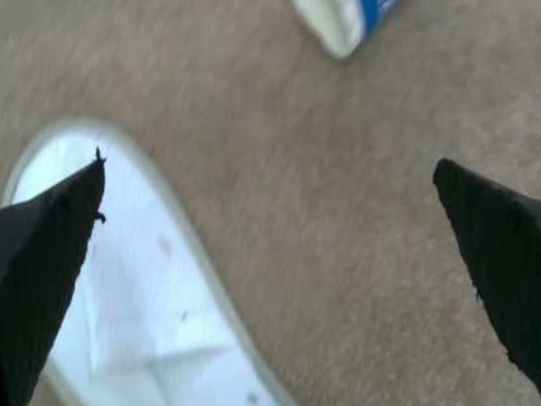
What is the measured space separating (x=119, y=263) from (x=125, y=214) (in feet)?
0.07

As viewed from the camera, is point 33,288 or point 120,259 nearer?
point 33,288

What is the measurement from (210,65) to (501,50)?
0.685 feet

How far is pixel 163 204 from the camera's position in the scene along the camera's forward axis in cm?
22.3

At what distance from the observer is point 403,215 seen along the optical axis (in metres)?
0.26

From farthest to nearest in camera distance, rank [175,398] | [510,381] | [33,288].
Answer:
[510,381], [175,398], [33,288]

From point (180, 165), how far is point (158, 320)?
7.6 cm

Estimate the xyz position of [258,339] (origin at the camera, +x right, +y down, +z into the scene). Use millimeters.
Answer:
(-7, 58, 235)

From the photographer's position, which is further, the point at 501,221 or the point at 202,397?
the point at 202,397

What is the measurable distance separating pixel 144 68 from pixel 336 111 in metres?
0.13

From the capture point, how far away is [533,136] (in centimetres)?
28.6

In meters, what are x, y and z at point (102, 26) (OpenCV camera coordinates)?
(-0.115, -0.091, 0.266)

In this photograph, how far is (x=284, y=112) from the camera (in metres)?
0.27

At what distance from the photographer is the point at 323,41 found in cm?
28.3

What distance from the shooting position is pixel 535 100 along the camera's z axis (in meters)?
0.29

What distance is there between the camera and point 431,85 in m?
0.29

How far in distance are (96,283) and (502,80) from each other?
11.22 inches

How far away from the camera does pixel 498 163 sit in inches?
10.96

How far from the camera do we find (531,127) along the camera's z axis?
28.8 centimetres

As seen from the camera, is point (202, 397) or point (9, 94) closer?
point (202, 397)

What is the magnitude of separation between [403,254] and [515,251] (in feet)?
0.53

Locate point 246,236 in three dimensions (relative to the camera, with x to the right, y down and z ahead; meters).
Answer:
(-0.015, 0.015, 0.247)

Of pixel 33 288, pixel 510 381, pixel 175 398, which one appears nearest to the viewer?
pixel 33 288
